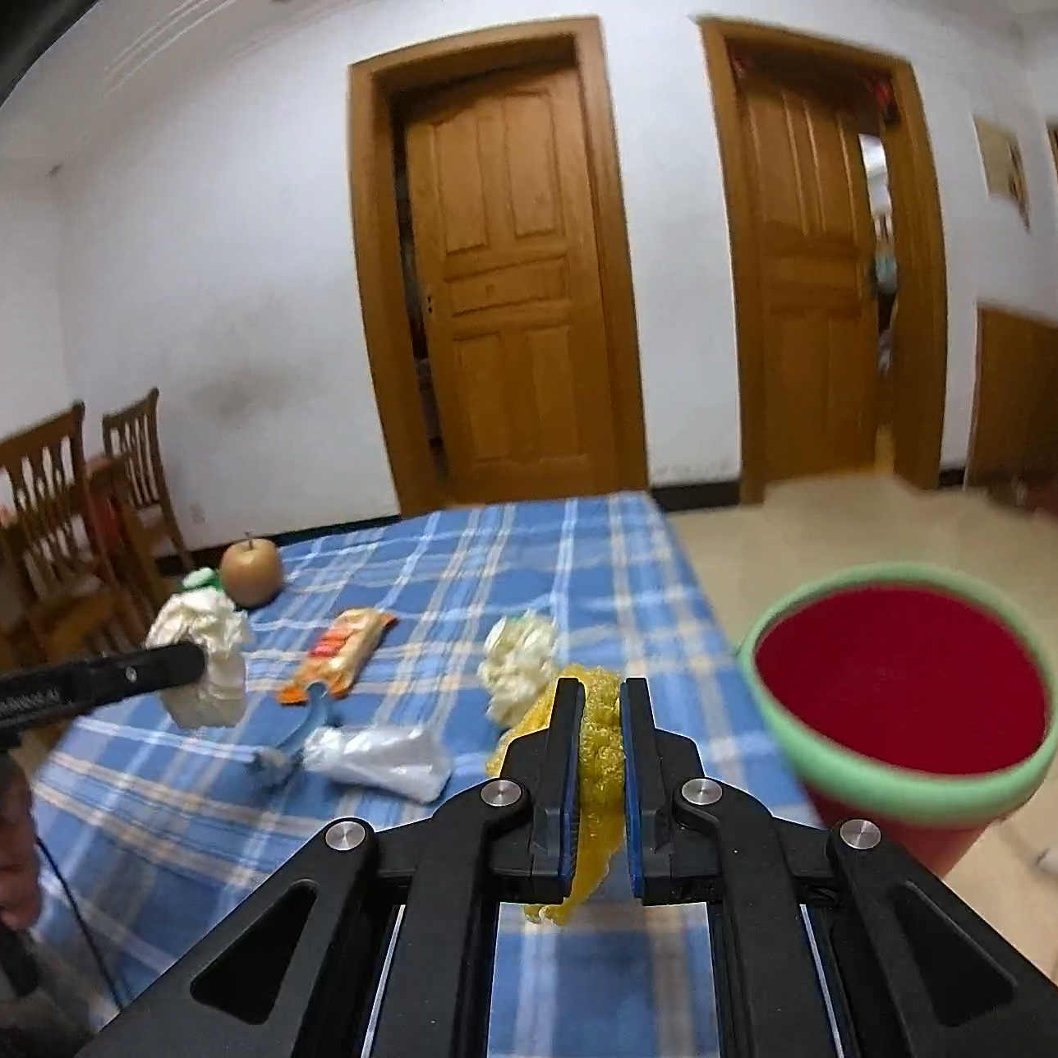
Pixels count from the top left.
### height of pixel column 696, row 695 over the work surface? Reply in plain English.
Measured up from the work surface, pixel column 696, row 695 is at 0.0in.

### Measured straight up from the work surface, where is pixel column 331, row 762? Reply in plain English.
Relative to the work surface, the height of pixel column 331, row 762 is 0.8in.

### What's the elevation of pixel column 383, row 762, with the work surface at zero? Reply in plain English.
Pixel column 383, row 762 is 0.8in above the work surface.

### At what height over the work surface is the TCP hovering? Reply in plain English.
The tool tip's height over the work surface is 3.9in.

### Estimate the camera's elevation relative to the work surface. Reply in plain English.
The lens's height over the work surface is 7.5in.

